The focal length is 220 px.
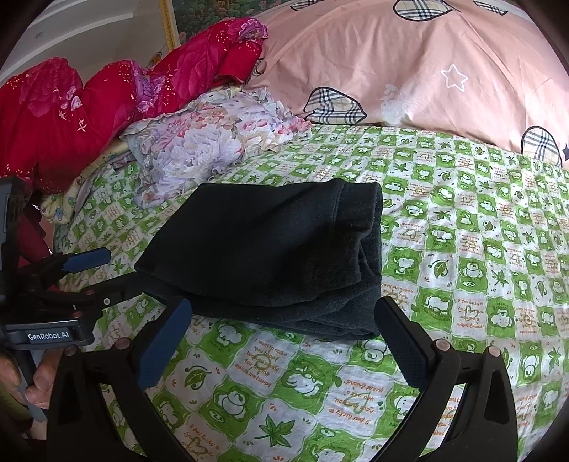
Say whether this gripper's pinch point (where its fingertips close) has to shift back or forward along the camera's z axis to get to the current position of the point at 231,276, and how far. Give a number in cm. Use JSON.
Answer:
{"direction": "forward", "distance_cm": 3.5}

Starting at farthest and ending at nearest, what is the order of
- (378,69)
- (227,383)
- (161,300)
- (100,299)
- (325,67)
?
(325,67) > (378,69) > (161,300) > (227,383) > (100,299)

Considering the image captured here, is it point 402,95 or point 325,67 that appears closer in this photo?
point 402,95

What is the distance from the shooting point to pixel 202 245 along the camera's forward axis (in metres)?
0.198

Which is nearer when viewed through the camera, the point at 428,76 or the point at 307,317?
the point at 307,317

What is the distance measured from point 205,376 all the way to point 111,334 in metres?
0.139

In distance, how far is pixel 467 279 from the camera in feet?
0.516

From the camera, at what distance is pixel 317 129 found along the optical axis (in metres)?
0.502

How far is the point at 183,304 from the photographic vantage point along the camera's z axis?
3.62 inches

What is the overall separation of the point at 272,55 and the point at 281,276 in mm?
572

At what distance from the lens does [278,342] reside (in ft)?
0.529

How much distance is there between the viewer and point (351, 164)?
1.154 ft

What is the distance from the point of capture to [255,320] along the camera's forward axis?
0.153m

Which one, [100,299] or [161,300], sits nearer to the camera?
[100,299]

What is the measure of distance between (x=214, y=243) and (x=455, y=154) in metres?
0.418

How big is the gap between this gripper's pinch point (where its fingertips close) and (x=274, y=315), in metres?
0.027

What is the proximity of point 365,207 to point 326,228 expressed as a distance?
0.034 meters

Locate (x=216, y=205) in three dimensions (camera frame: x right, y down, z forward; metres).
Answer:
(-0.073, -0.032, 0.229)

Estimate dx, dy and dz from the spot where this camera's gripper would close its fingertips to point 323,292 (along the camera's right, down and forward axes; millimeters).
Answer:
(24, 0, 4)

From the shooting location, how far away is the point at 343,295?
0.132 m

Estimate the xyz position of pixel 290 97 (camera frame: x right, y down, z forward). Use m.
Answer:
(0.020, -0.391, 0.534)

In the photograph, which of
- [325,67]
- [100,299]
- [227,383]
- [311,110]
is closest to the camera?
[100,299]

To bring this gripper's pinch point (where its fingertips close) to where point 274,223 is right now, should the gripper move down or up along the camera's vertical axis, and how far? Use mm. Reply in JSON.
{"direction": "up", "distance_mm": 46}

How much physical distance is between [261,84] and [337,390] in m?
0.712

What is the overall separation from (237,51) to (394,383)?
0.732 metres

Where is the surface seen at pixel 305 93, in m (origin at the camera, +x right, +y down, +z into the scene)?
(0.058, -0.374, 0.489)

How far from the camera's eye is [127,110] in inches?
12.11
